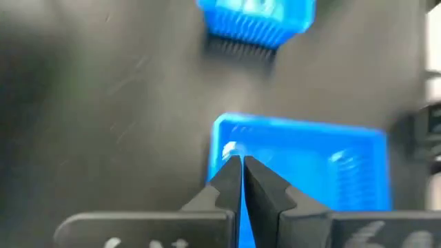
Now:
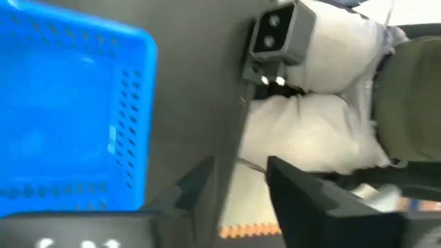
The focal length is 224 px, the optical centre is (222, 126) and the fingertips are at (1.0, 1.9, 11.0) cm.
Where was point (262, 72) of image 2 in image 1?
[436, 151]
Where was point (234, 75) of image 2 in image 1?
[402, 158]
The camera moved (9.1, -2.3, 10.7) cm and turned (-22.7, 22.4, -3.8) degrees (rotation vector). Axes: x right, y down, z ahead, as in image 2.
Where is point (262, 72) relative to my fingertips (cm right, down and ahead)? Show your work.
In image 1: (436, 151)
Lens distortion: small
With the camera's turn undone = (436, 151) rotated by (22.7, -22.4, 3.8) degrees = (313, 73)
Disparity in x = 313 - 262 = 51 px
Pixels from centre = 313 - 222 = 91 px
Depth = (focal length * move right - pixels from centre * move ahead) / disparity = (224 * 9.1 - 91 * 10.7) / 51 = (2038.4 - 973.7) / 51 = 1064.7 / 51 = 20.9 cm
Right of the camera = (x - centre x) * depth / focal length = (262 - 222) * 20.9 / 224 = 3.7 cm
Down from the camera = (y - centre y) * depth / focal length = (72 - 126) * 20.9 / 224 = -5.0 cm
Offset = (right, down, depth) - fingertips = (3.7, -5.0, 20.9) - (1.0, 1.9, 11.0) = (2.7, -6.9, 9.9) cm
Between the fingers? no
